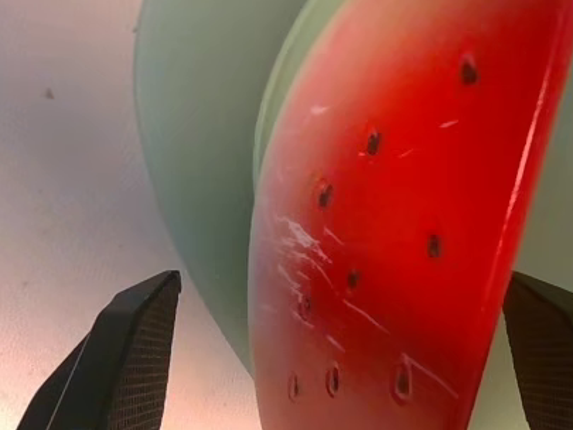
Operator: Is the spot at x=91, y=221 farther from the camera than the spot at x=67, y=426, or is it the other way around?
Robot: The spot at x=91, y=221
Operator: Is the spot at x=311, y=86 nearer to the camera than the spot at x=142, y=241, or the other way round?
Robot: The spot at x=311, y=86
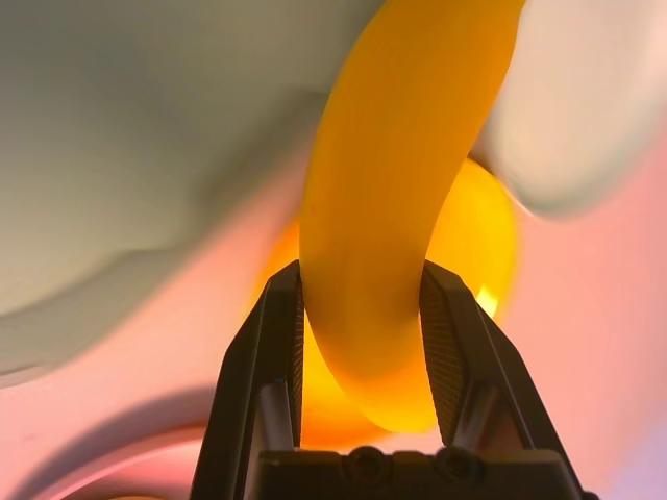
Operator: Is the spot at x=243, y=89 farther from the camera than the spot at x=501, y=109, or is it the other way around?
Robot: The spot at x=501, y=109
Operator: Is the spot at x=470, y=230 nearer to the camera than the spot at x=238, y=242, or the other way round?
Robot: The spot at x=238, y=242
